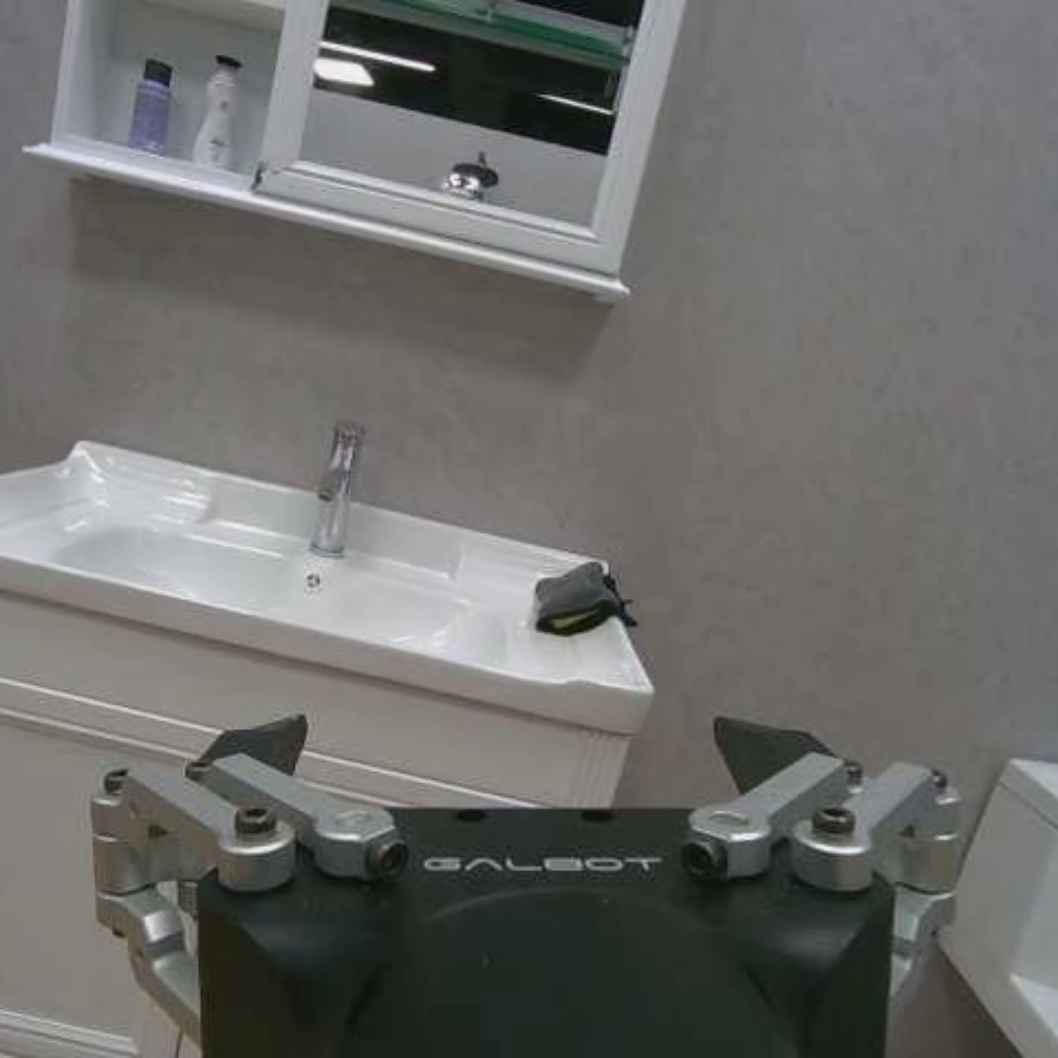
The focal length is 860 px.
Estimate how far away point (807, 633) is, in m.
1.27
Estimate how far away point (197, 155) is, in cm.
112.1
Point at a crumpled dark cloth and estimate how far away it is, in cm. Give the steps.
Position in the image: (574, 598)
Edges: (534, 605), (619, 592)
Size in pixels = sqrt((619 - 534)^2 + (605 - 592)^2) = 86 px
Real size: about 11.1 cm
Distance = focal length * real size / size in pixels = 860 * 11.1 / 86 = 111.0 cm
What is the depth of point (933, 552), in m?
1.23
